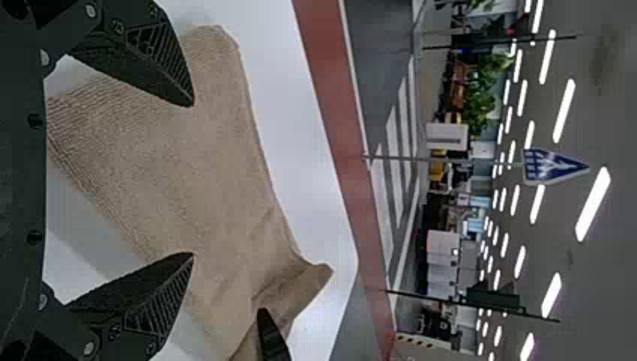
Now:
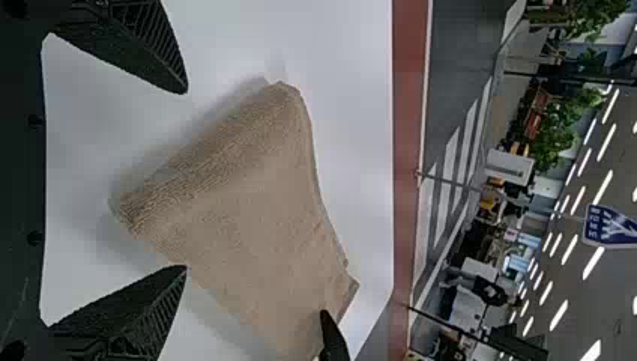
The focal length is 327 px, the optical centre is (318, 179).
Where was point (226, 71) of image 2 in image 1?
out of view
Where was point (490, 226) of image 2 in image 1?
[443, 196]
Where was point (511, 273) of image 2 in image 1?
[471, 235]
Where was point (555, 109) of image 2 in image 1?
[473, 77]
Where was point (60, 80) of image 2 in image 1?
out of view
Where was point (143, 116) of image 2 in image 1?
out of view
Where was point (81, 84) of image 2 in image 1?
out of view
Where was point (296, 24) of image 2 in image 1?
out of view
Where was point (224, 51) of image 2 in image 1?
out of view
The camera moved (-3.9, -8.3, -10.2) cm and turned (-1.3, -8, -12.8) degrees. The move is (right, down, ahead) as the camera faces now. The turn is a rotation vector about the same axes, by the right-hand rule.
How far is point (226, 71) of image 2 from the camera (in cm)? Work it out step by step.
In image 1: out of view, so can't triangulate
Depth ≈ 26.7 cm
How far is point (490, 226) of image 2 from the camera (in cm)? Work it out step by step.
In image 1: (443, 196)
Lens distortion: small
With the camera's turn undone = (443, 196) rotated by (1.3, 8, 12.8) degrees = (491, 224)
Parallax in y = 224 − 226 = -2 px, too small to triangulate
Depth ≈ 822.7 cm
